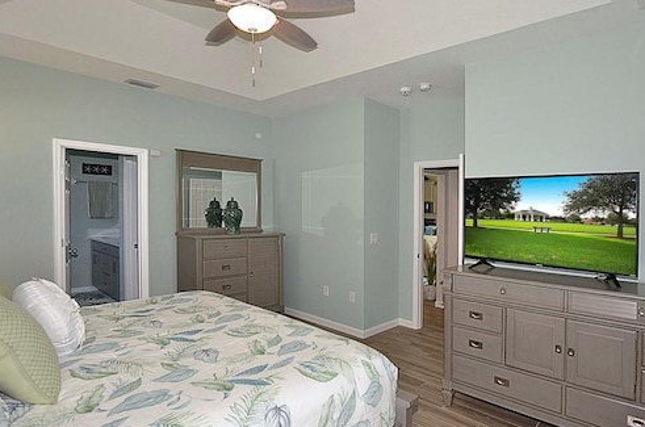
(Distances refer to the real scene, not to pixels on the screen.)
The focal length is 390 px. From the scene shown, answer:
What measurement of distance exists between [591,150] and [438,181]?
11.0 ft

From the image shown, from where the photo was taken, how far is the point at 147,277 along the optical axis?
4332 millimetres

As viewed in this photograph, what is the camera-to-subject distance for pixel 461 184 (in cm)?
324

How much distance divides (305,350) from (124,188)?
3658mm

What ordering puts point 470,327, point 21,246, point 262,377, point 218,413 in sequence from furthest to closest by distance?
1. point 21,246
2. point 470,327
3. point 262,377
4. point 218,413

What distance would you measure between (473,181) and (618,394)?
1.71m

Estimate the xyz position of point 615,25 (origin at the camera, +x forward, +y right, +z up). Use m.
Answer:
(2.52, 1.93, 1.23)

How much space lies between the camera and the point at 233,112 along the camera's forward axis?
505 centimetres

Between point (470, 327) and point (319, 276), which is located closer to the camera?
point (470, 327)

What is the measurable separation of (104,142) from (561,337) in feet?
14.1

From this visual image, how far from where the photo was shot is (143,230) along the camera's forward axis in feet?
14.3

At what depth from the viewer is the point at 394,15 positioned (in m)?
3.18

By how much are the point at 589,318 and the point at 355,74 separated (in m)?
2.70

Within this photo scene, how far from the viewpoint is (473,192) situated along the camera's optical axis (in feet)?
10.1

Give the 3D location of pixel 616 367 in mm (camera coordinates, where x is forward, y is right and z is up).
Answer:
(2090, 1693, -884)

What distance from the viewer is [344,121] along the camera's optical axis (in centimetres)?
454

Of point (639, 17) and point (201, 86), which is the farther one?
point (201, 86)

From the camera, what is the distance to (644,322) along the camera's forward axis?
2.02m

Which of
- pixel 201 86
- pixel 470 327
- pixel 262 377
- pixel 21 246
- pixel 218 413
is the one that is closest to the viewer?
pixel 218 413

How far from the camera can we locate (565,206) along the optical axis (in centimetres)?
257

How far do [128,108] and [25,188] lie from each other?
3.97ft

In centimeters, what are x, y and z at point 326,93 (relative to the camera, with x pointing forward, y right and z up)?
(431, 6, 128)

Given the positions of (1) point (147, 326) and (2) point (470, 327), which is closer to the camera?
(1) point (147, 326)
